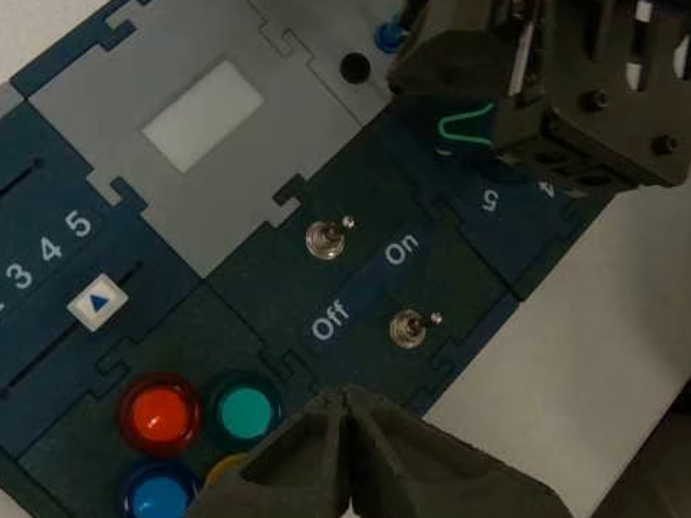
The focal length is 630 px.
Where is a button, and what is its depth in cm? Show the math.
Pixel: (158, 412)
Opposite edges: (118, 413), (201, 413)
Span in the image = 201 − 118 = 83 px
True span ≈ 3.2 cm
Depth = focal length × true span ÷ span in the image = 630 × 3.2 ÷ 83 = 24.3 cm
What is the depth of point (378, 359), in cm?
27.3
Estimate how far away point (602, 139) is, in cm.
14.0
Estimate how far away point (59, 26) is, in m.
0.335
